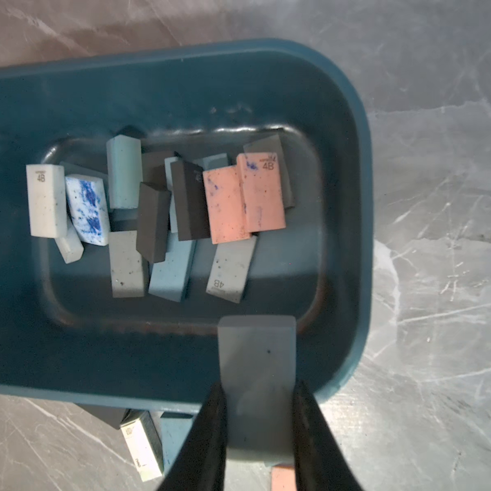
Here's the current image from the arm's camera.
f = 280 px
What's the distance from my viewpoint to the grey eraser seen at (257,361), in cm? Answer in JSON.
=> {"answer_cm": 8.7}
gripper aperture needed for the grey eraser seen at (257,361), in cm? Answer in JSON.
=> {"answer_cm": 2.2}
